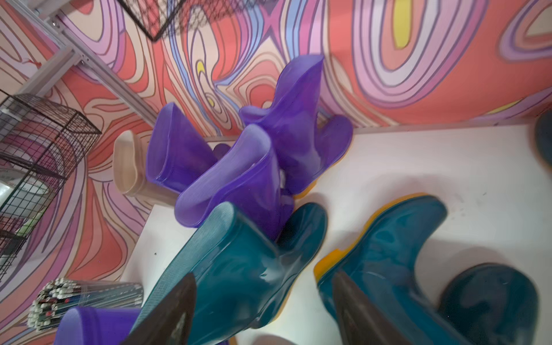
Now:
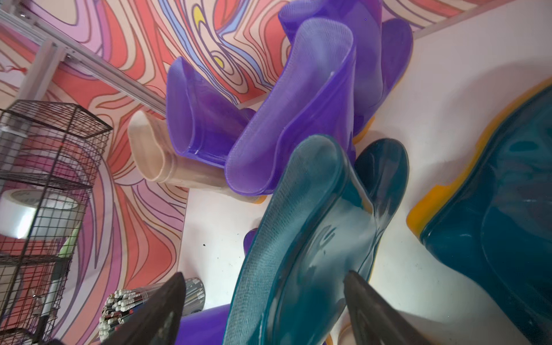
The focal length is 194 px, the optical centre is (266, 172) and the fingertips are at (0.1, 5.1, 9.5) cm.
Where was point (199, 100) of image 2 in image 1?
[177, 141]
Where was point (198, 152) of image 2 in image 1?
[165, 180]
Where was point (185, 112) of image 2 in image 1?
[163, 148]
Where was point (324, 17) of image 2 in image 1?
[260, 127]
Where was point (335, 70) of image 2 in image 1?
[256, 163]
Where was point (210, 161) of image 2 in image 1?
[173, 189]
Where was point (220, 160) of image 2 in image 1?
[181, 189]
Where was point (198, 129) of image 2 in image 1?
[169, 165]
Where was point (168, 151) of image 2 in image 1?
[142, 172]
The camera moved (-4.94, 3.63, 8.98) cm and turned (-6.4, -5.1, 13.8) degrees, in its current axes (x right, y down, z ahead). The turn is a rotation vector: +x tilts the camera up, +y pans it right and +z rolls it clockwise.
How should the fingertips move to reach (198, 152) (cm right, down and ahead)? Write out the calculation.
Same point in image 1: (165, 180)
Lens distortion: small, but non-square pixels can throw off triangulation
Estimated depth: about 23.4 cm
Right of the camera = (x - centre x) * depth / focal length = (198 - 266) * 23.4 / 194 = -8.2 cm
Down from the camera = (y - centre y) * depth / focal length = (152 - 172) * 23.4 / 194 = -2.4 cm
From the fingertips = (right, down, depth) - fingertips = (-8.2, -2.4, 23.4) - (0.1, 5.1, 9.5) = (-8.3, -7.5, 13.9) cm
Between the fingers? no
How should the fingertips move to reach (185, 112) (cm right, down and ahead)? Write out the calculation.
Same point in image 1: (163, 148)
Lens distortion: small
With the camera's turn undone = (163, 148) rotated by (6.4, 5.1, -13.8) degrees = (178, 150)
Parallax in y = 150 - 112 = 38 px
Pixels from centre = 150 - 172 = -22 px
Depth = (focal length * move down - pixels from centre * move ahead) / parallax = (194 * 3.63 - (-22) * 8.98) / 38 = (704.22 - (-197.56)) / 38 = 901.78 / 38 = 23.7 cm
Right of the camera: about -10.0 cm
Down from the camera: about -6.9 cm
From the fingertips = (right, down, depth) - fingertips = (-10.0, -6.9, 23.7) - (0.1, 5.1, 9.5) = (-10.1, -12.0, 14.2) cm
Between the fingers? no
